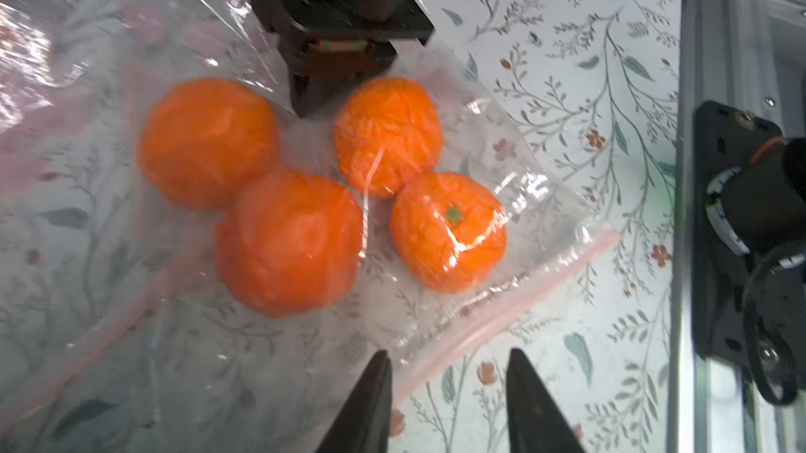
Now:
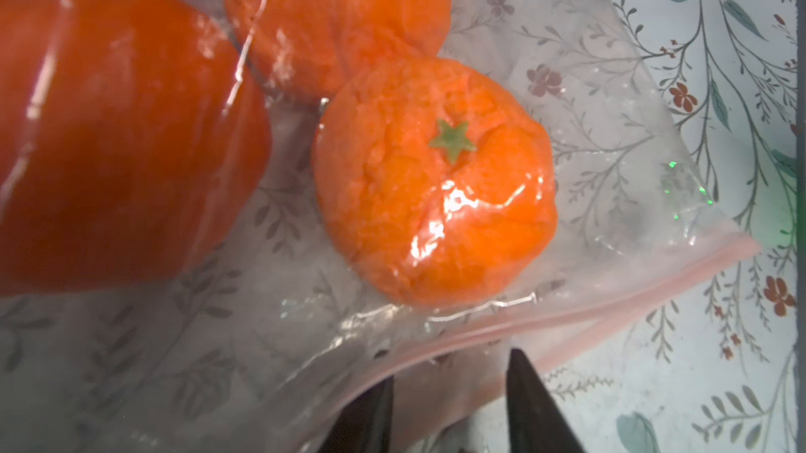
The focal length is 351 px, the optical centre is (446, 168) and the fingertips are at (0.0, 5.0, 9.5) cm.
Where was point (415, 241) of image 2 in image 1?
[443, 262]
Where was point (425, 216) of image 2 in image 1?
[445, 251]
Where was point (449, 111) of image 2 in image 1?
[451, 201]
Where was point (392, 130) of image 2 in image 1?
[427, 213]
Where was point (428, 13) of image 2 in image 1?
[432, 149]
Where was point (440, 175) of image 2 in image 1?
[447, 235]
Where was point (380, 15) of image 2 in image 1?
[407, 159]
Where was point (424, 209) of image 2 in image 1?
[444, 247]
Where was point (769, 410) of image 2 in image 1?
[653, 320]
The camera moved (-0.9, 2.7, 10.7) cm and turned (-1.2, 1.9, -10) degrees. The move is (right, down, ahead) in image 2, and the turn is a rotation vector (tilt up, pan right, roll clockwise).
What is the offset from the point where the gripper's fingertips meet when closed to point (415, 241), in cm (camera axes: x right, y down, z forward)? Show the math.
Same point in image 1: (443, 262)
Lens distortion: small, but non-square pixels can throw off triangulation
Depth: about 8.0 cm
Right of the camera = (x - centre x) * depth / focal length = (415 - 446) * 8.0 / 351 = -0.7 cm
Down from the camera = (y - centre y) * depth / focal length = (241 - 168) * 8.0 / 351 = 1.7 cm
Offset = (right, down, depth) - fingertips = (-0.7, 1.7, 8.0) - (0.0, 5.0, 9.5) = (-0.7, -3.3, -1.5) cm
Would the fingertips close on that exact spot? no
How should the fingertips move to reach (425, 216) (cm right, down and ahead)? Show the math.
Same point in image 1: (445, 251)
Lens distortion: small, but non-square pixels can throw off triangulation
Depth: about 8.0 cm
Right of the camera = (x - centre x) * depth / focal length = (425 - 446) * 8.0 / 351 = -0.5 cm
Down from the camera = (y - centre y) * depth / focal length = (216 - 168) * 8.0 / 351 = 1.1 cm
Offset = (right, down, depth) - fingertips = (-0.5, 1.1, 8.0) - (0.0, 5.0, 9.5) = (-0.5, -3.9, -1.5) cm
Would the fingertips close on that exact spot? no
